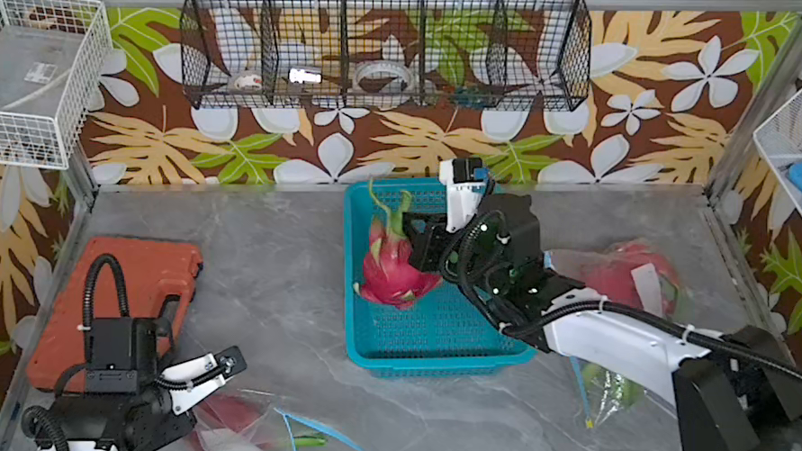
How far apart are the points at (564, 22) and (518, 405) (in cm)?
56.0
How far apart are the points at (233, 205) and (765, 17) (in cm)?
91.0
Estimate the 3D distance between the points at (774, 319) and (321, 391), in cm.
76.3
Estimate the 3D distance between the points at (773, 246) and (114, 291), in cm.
103.1
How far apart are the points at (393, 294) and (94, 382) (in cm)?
43.4
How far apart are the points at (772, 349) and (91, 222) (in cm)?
108.9
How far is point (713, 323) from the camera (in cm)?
105.0
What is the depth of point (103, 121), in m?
1.143
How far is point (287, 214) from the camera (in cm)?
119.4
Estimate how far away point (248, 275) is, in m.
1.108
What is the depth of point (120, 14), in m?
0.993
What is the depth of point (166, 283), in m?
1.029
